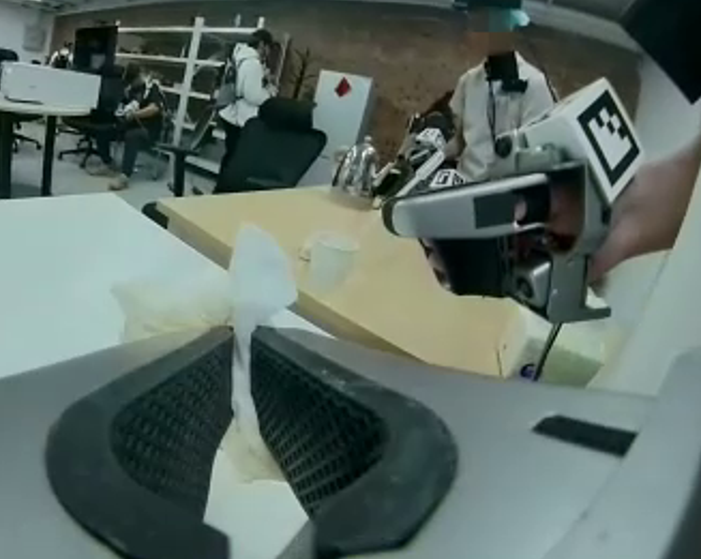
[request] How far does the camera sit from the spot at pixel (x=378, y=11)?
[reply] ~287 cm
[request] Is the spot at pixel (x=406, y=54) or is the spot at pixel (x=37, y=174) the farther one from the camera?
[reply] The spot at pixel (x=406, y=54)
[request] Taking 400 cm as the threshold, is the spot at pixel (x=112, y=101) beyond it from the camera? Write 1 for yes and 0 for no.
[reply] 0
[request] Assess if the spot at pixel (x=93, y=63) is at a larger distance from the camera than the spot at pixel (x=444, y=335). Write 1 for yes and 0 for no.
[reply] 1
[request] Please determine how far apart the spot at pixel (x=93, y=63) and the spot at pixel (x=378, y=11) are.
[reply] ~363 cm
